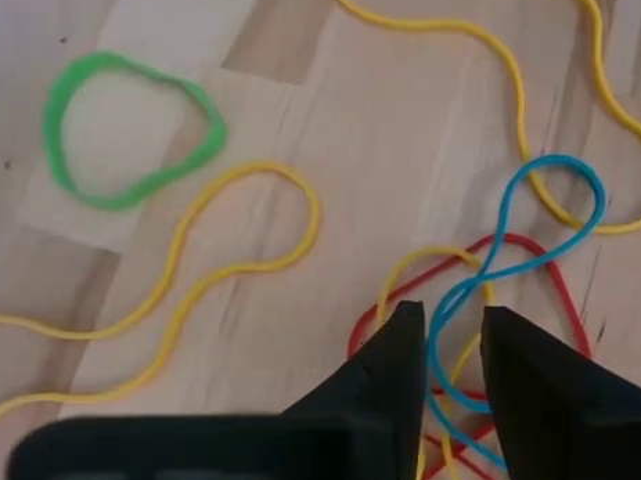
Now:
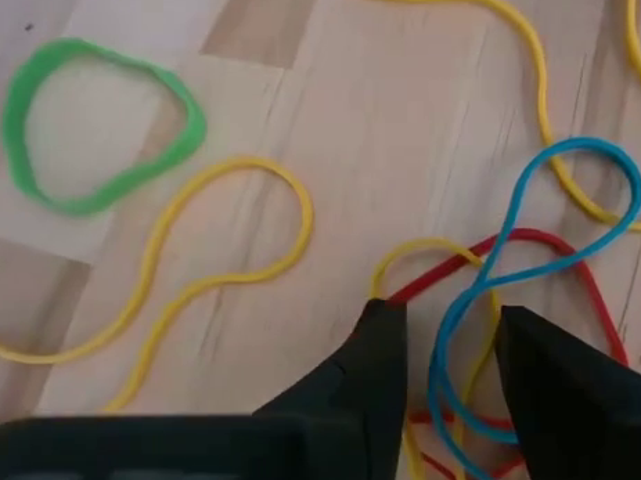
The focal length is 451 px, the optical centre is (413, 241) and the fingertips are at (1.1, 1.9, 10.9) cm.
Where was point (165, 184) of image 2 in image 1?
[188, 185]
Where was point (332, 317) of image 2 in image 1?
[336, 303]
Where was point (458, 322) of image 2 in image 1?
[448, 311]
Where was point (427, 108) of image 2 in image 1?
[421, 125]
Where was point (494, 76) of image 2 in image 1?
[480, 99]
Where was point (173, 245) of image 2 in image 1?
[196, 238]
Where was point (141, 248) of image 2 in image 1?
[167, 240]
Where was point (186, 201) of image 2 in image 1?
[207, 200]
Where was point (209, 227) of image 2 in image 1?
[228, 223]
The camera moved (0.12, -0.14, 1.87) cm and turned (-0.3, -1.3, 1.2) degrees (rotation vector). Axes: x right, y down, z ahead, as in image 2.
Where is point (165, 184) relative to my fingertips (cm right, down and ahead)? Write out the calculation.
Same point in image 1: (188, 185)
Lens distortion: small
With the camera's turn undone = (188, 185) rotated by (0.3, 1.3, -1.2) degrees = (199, 188)
Shift in x = 199 - 165 = 34 px
Pixels from centre = 199 - 413 = -214 px
Depth = (focal length * move right - pixels from centre * move ahead) / shift = (451 * 0.12 - (-214) * 1.87) / 34 = (54.12 - (-400.18)) / 34 = 454.3 / 34 = 13.4 cm
Right of the camera = (x - centre x) * depth / focal length = (165 - 413) * 13.4 / 451 = -7.4 cm
Down from the camera = (y - centre y) * depth / focal length = (184 - 241) * 13.4 / 451 = -1.7 cm
From the fingertips = (right, down, depth) - fingertips = (-7.4, -1.7, 13.4) - (1.1, 1.9, 10.9) = (-8.5, -3.6, 2.5) cm
Would the fingertips close on that exact spot? no
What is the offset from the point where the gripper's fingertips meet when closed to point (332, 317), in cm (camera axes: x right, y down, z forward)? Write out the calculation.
Same point in image 1: (336, 303)
Lens distortion: small
With the camera's turn undone = (336, 303) rotated by (0.3, 1.3, -1.2) degrees = (348, 302)
Shift in x = 348 - 332 = 16 px
Pixels from centre = 348 - 413 = -65 px
Depth = (focal length * move right - pixels from centre * move ahead) / shift = (451 * 0.12 - (-65) * 1.87) / 16 = (54.12 - (-121.55)) / 16 = 175.67 / 16 = 11.0 cm
Right of the camera = (x - centre x) * depth / focal length = (332 - 413) * 11.0 / 451 = -2.0 cm
Down from the camera = (y - centre y) * depth / focal length = (317 - 241) * 11.0 / 451 = 1.9 cm
From the fingertips = (right, down, depth) - fingertips = (-2.0, 1.9, 11.0) - (1.1, 1.9, 10.9) = (-3.1, 0.0, 0.1) cm
Would the fingertips close on that exact spot? maybe
